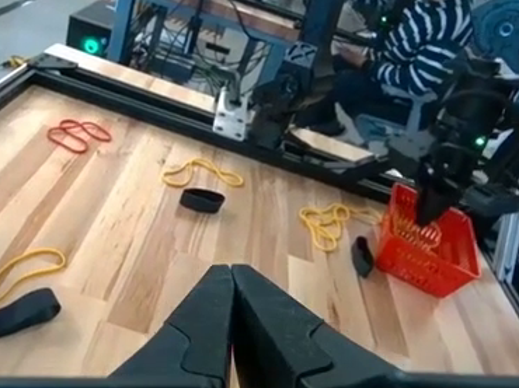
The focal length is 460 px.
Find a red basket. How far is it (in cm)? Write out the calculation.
Location: (436, 265)
Endpoints: (382, 223), (479, 268)
Size in pixels = sqrt((479 - 382)^2 + (268 - 223)^2) = 107 px
True size ≈ 12.1 cm
Distance from the camera = focal length * true size / size in pixels = 460 * 12.1 / 107 = 52.0 cm
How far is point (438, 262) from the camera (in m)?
0.527
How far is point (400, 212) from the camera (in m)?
0.656
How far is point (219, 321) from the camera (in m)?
0.074
